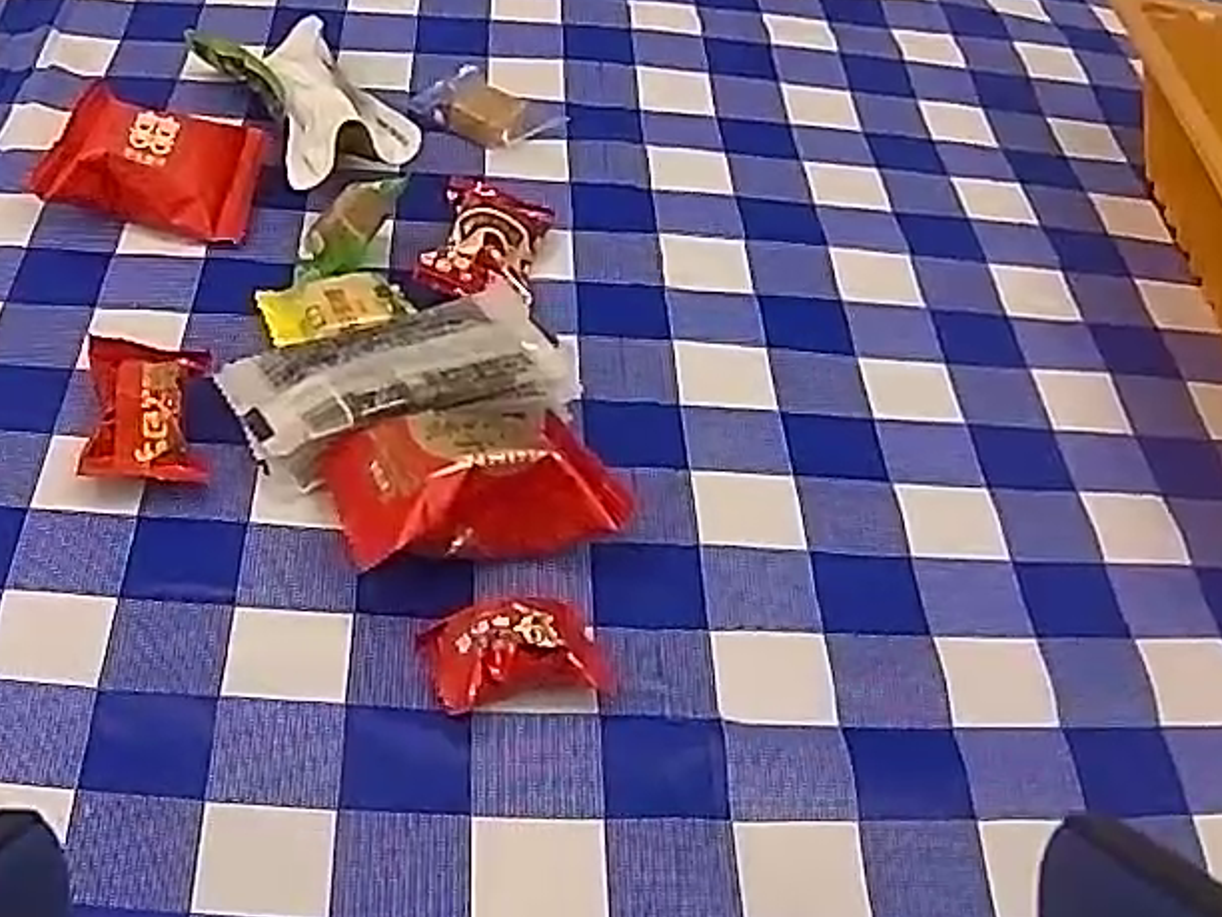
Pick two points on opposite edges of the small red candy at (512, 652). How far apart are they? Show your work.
Actual size ≈ 3.9 cm
Opposite edges: (423, 664), (597, 641)
Apparent size = √((597 - 423)² + (664 - 641)²) = 176 px
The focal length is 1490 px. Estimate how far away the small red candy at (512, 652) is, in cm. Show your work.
Distance = focal length · actual size / apparent size = 1490 · 3.9 / 176 = 33.0 cm
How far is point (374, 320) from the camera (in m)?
0.41
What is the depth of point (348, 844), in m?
0.30
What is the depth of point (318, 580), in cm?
35.1
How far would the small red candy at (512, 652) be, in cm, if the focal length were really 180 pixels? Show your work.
Distance = focal length · actual size / apparent size = 180 · 3.9 / 176 = 4.0 cm
